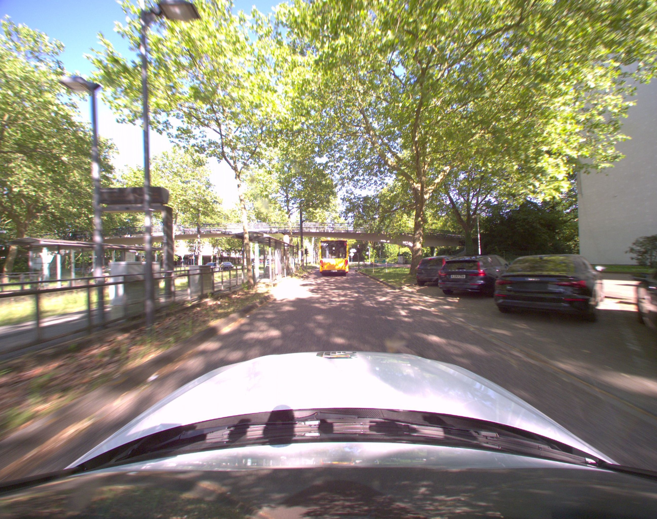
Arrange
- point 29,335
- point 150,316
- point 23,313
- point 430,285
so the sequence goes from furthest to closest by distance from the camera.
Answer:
point 430,285
point 23,313
point 150,316
point 29,335

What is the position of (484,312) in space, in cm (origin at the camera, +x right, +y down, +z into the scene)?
(393, 138, 638)

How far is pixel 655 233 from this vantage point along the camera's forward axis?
13821mm

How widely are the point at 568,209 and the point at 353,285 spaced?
3190cm

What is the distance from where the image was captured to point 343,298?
9507 millimetres

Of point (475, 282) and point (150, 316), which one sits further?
point (475, 282)

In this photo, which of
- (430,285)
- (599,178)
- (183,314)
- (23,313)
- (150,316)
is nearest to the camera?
(150,316)

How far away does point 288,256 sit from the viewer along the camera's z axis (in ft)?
60.9

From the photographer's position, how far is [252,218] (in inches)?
1869

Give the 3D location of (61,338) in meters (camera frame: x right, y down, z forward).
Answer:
(-4.30, 1.26, 3.89)

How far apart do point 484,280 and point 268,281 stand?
1045 centimetres

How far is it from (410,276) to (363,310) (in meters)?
8.66

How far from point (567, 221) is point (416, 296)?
34.3 metres

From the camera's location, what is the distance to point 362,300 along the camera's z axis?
8.76 metres

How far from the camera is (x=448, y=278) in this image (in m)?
8.82

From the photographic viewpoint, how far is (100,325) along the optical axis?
4.33 m

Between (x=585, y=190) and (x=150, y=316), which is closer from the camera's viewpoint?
(x=150, y=316)

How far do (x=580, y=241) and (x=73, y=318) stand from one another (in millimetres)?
26496

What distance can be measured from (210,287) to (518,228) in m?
35.2

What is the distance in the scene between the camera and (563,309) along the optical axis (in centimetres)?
493

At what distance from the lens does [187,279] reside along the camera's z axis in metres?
6.91

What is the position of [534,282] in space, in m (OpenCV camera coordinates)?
(4.37, 0.52, 5.34)

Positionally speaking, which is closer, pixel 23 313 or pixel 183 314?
pixel 183 314
